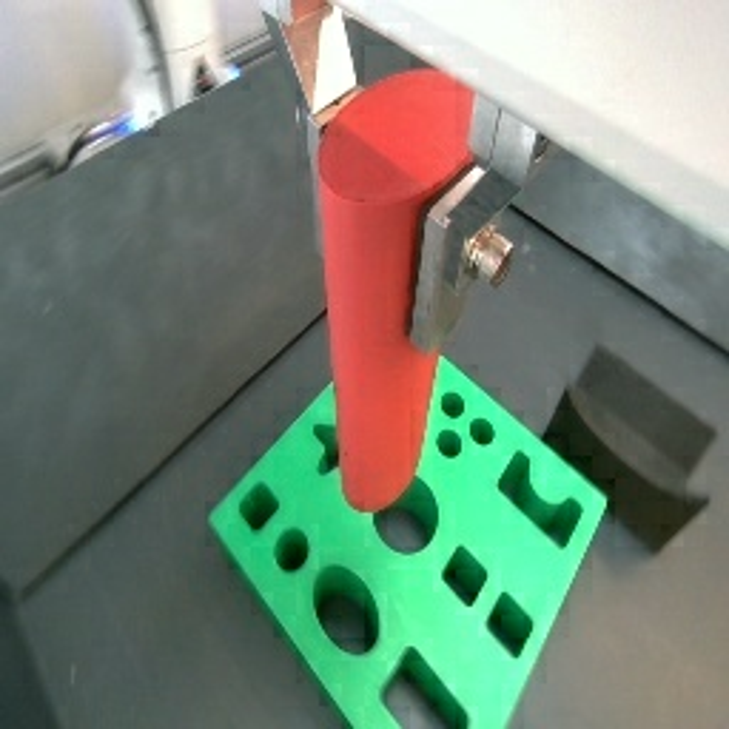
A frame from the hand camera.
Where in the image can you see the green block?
328,559
